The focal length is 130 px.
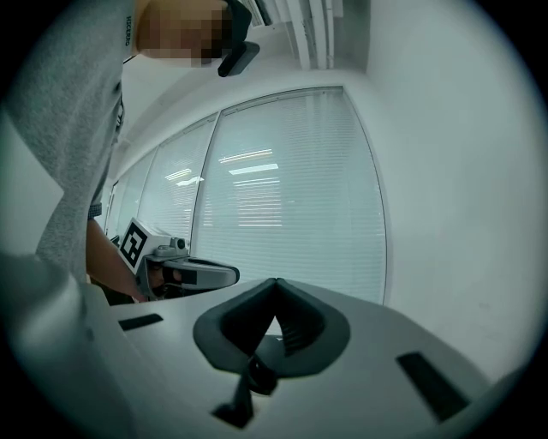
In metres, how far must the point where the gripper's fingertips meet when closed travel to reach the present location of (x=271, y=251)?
0.514

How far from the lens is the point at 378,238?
48.1 cm

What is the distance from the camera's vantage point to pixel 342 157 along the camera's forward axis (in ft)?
1.952

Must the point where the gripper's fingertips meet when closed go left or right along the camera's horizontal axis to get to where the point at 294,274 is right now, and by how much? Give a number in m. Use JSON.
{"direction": "right", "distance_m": 0.102}

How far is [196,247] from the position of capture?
2.444 ft

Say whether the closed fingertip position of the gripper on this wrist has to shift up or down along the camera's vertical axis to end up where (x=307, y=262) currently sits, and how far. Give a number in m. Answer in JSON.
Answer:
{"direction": "down", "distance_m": 0.151}

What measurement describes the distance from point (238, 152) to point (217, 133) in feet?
1.177

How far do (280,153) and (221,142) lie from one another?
0.505 m

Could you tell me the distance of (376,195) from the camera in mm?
514

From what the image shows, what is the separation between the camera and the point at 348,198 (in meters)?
0.552

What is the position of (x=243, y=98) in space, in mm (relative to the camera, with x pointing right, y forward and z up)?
(-271, 902, 1056)

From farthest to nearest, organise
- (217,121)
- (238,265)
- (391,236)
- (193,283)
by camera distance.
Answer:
(217,121) → (238,265) → (391,236) → (193,283)

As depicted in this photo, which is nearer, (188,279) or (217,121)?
(188,279)

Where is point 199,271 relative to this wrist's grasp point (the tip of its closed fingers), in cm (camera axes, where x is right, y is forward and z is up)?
(-7.8, 2.5, -1.0)

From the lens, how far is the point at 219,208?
0.743m

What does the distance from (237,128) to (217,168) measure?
360 millimetres

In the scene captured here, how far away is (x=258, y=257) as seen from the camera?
62.0 cm

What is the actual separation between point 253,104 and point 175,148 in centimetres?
91.0

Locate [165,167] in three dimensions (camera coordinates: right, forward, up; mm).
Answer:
(-1100, 1048, 502)

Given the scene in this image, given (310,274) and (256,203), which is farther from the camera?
(256,203)

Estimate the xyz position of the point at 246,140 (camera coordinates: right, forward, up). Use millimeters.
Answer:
(-189, 799, 522)

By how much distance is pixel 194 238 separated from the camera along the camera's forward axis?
0.761 meters

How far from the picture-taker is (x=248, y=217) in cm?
67.7

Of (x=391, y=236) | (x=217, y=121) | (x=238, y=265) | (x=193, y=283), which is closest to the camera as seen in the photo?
(x=193, y=283)

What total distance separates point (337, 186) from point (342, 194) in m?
0.043

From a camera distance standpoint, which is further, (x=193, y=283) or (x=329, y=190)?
(x=329, y=190)

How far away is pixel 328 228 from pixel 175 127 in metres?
1.908
